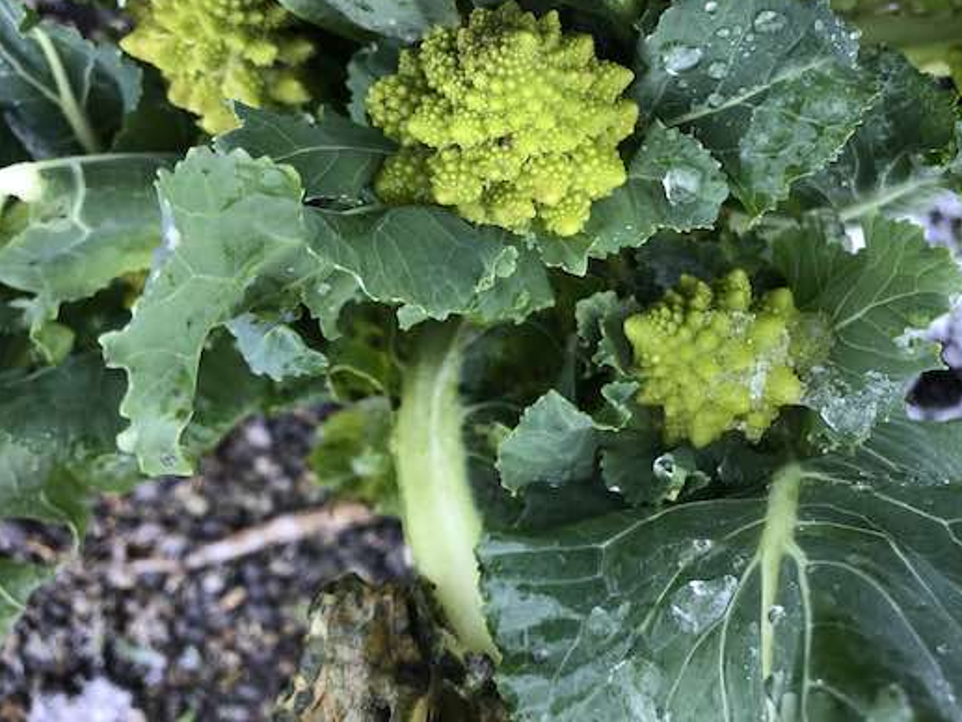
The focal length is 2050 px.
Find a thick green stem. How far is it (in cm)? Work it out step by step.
Position in the image: (441, 482)
Edge pixels: (427, 330), (467, 650)
Size in the image = sqrt((467 - 427)^2 + (650 - 330)^2) = 322 px
Physical size: about 9.7 cm
Distance from the camera = focal length * physical size / size in the image = 2050 * 9.7 / 322 = 61.8 cm
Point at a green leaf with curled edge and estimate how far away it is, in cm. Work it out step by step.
Position in the image: (283, 272)
Edge pixels: (101, 339), (510, 239)
Size in the image = sqrt((510 - 101)^2 + (339 - 239)^2) = 421 px
Physical size: about 10.6 cm
Distance from the camera = focal length * physical size / size in the image = 2050 * 10.6 / 421 = 51.6 cm
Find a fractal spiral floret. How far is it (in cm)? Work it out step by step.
Position in the image: (505, 123)
Edge pixels: (371, 112), (631, 131)
Size in the image = sqrt((631 - 371)^2 + (131 - 112)^2) = 261 px
Physical size: about 6.8 cm
Distance from the camera = focal length * physical size / size in the image = 2050 * 6.8 / 261 = 53.4 cm
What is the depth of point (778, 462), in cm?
57.9
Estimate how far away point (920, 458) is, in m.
0.589
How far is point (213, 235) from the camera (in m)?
0.506
